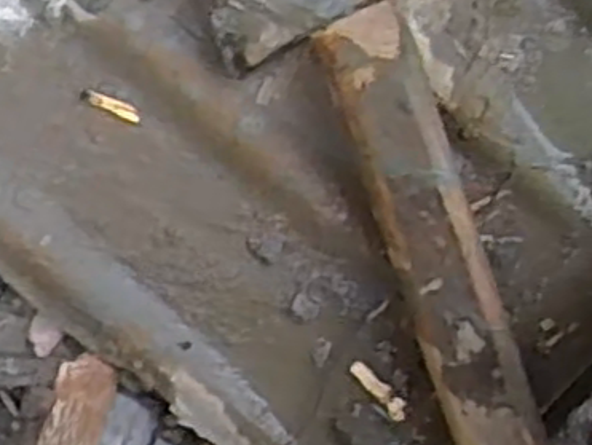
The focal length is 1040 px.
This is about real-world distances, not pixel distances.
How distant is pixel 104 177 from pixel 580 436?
0.247m

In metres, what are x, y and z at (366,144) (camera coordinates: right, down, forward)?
(0.028, -0.031, 0.410)

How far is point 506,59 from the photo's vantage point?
1.433 feet

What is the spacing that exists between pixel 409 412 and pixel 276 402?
59 mm

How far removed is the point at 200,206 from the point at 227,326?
0.055 meters

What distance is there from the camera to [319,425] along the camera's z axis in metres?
0.470

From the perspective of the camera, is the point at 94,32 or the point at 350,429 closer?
the point at 94,32

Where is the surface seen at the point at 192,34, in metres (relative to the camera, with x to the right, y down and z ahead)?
(-0.042, -0.077, 0.425)

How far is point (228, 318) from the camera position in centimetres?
46.1

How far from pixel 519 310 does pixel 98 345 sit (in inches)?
7.31

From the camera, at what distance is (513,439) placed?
16.96 inches

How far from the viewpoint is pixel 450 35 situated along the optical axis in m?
0.437

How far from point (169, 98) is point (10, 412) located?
19.4 cm

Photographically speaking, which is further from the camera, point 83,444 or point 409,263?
point 83,444

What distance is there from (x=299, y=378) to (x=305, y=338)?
0.018 meters

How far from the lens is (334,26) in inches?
15.93

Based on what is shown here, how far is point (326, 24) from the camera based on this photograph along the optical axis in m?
0.404

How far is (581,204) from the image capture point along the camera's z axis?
1.482 ft

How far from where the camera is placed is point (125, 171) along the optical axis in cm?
44.3

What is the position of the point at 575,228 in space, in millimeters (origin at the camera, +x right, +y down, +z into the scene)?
(121, 3, 452)

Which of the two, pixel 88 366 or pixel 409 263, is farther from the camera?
pixel 88 366
